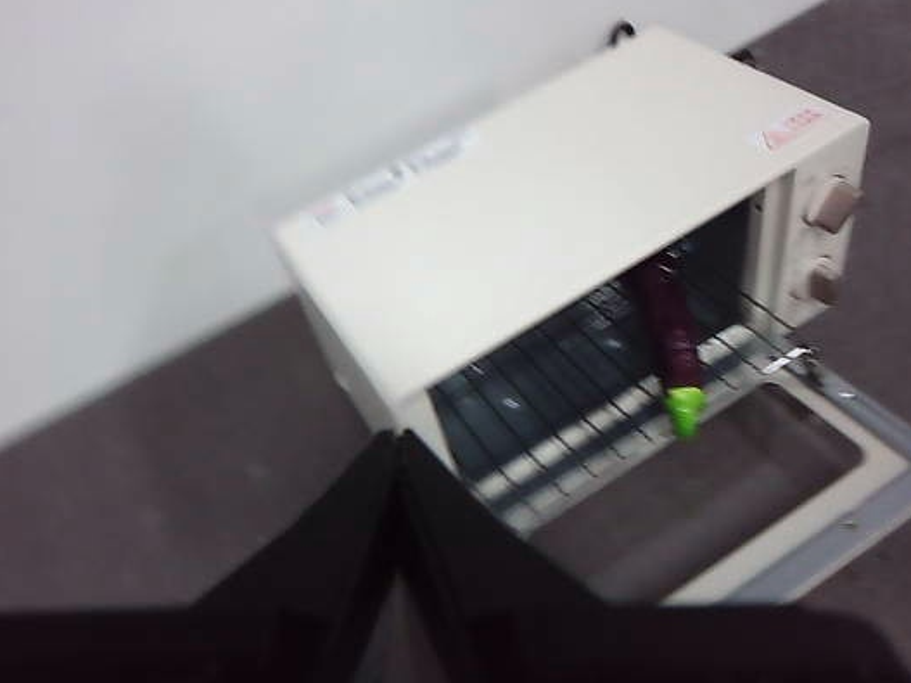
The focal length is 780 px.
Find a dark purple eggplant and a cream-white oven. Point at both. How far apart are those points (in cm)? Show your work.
Dark purple eggplant: at (668, 322), depth ≈ 55.0 cm
Cream-white oven: at (555, 203), depth ≈ 52.8 cm
Difference across the image ≈ 11.6 cm
Depth difference = 55.0 - 52.8 = 2.2 cm
Distance = √(difference across the image² + depth difference²) = √(11.6² + 2.2²) = 11.8 cm
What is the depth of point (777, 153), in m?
0.506
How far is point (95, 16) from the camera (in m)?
0.611
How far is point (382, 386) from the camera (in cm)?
46.1
